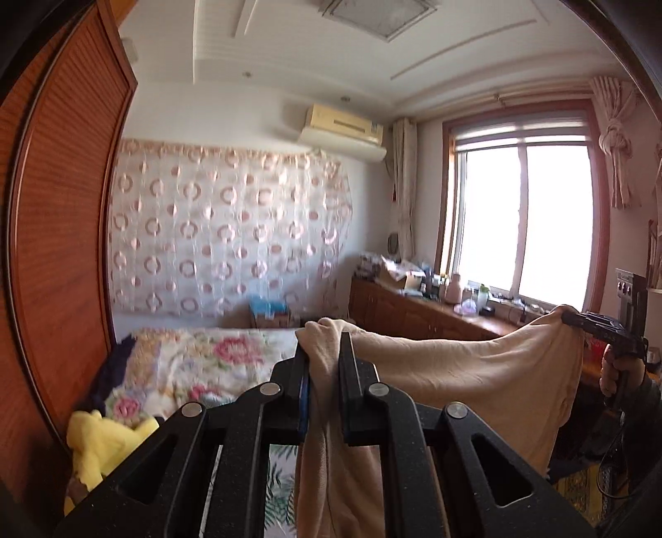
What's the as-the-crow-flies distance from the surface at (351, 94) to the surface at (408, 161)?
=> roughly 2.8 ft
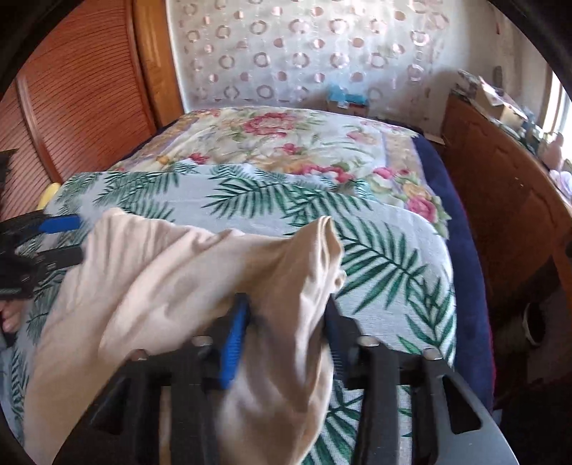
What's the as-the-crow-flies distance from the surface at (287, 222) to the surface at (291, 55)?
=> roughly 5.9 ft
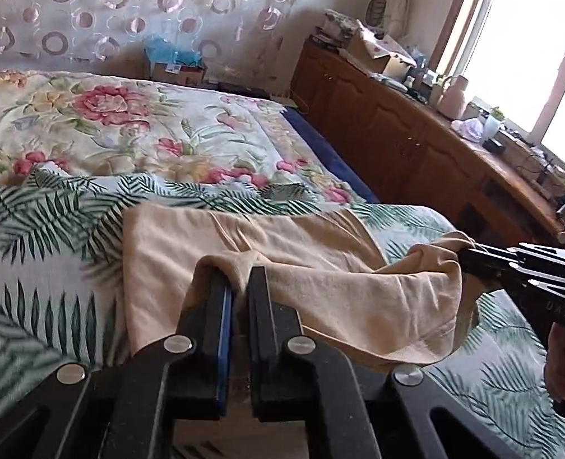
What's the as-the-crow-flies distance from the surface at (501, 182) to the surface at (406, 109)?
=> roughly 1.9 ft
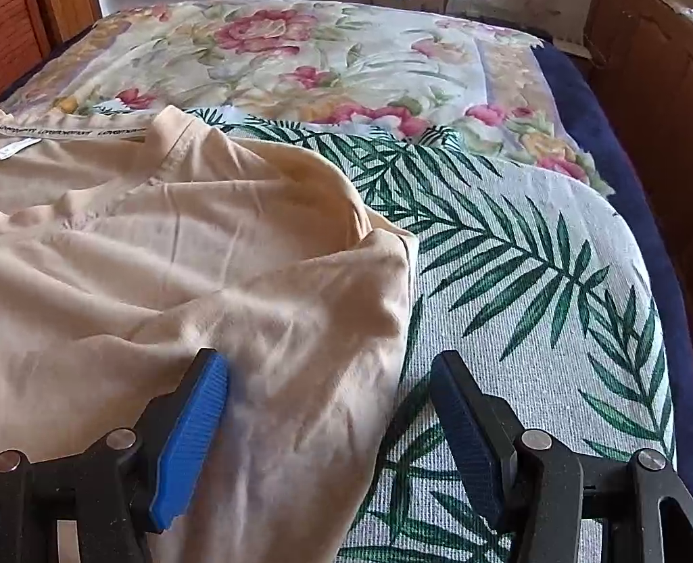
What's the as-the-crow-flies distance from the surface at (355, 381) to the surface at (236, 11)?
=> roughly 4.0 ft
